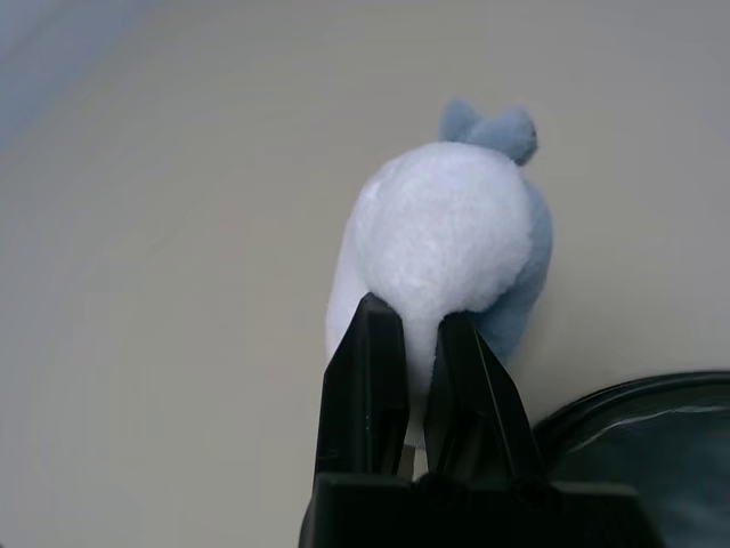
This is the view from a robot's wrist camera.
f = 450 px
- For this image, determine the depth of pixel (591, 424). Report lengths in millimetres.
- Close to 170 millimetres.
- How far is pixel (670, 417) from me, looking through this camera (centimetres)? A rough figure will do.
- It's 16 centimetres away.
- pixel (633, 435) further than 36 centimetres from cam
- no
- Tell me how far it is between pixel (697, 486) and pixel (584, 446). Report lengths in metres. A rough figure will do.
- My estimate is 0.03 metres.
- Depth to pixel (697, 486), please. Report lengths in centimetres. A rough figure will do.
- Estimated at 15 centimetres.
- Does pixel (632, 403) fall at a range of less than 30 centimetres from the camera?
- yes
